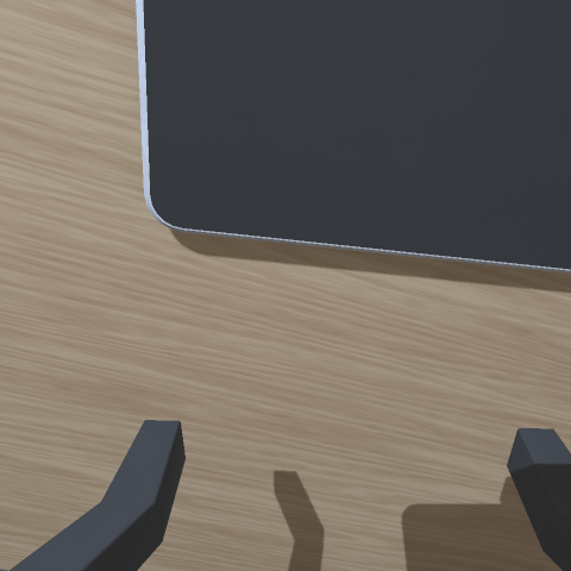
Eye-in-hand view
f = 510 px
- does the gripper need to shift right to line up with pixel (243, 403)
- no
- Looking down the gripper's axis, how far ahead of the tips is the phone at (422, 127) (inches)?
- About 1.5 inches.
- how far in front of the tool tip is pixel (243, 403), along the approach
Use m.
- Approximately 0.048 meters.
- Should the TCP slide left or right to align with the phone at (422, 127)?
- Should be right.
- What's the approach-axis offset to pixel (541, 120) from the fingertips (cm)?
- 3.9 centimeters ahead.
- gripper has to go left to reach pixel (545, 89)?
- no
